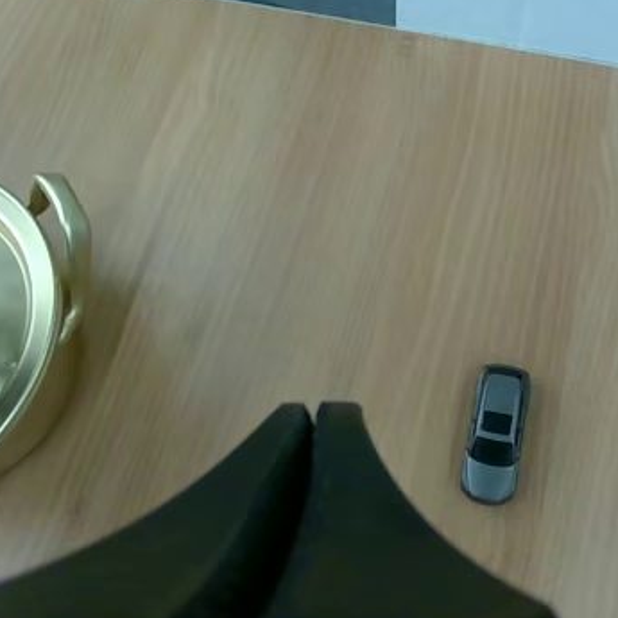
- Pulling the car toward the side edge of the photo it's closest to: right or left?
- Right
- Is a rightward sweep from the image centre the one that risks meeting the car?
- Yes
